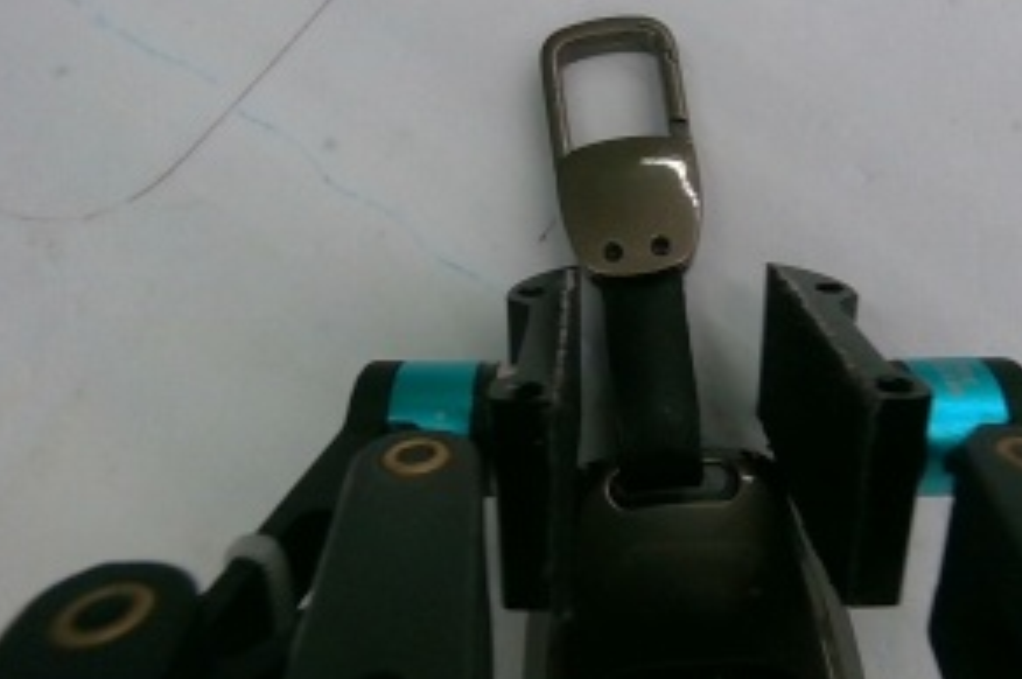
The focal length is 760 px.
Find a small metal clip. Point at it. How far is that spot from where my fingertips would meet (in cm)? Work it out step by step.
Where the fingertips would meet: pixel (654, 348), depth ~ 11.2 cm
Small metal clip: pixel (628, 176), depth ~ 10.9 cm
Ahead = object depth - fingertip depth = 10.9 - 11.2 = -0.3 cm
Right of the fingertips ~ -0.4 cm
Down from the fingertips ~ -2.5 cm
Total distance = sqrt(ahead**2 + right**2 + down**2) = sqrt((-0.3)**2 + (-0.4)**2 + (-2.5)**2) = 2.5 cm
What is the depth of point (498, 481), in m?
0.069
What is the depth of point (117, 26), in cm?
12.8
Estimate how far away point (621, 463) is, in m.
0.086
